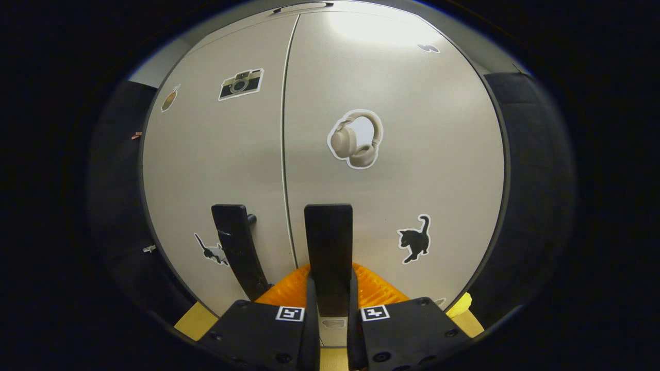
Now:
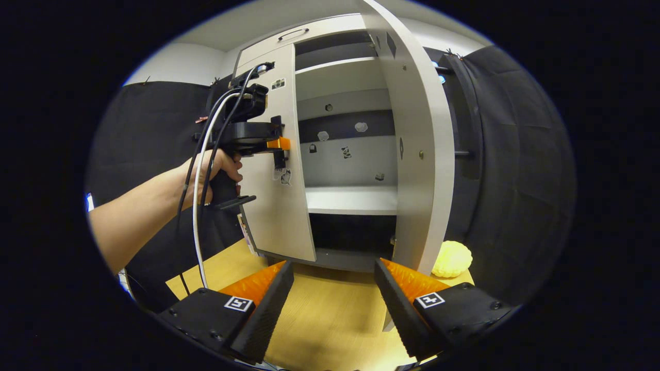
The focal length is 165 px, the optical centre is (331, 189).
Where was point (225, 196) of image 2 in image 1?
moved
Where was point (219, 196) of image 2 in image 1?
moved
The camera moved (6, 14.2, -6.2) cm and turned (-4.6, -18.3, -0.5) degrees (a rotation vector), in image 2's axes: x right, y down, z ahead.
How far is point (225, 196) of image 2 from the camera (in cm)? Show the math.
Same point in image 1: it moved, so can't triangulate
Depth by eye ≈ 23.0 cm
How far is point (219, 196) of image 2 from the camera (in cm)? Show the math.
Same point in image 1: it moved, so can't triangulate
Depth by eye ≈ 22.1 cm
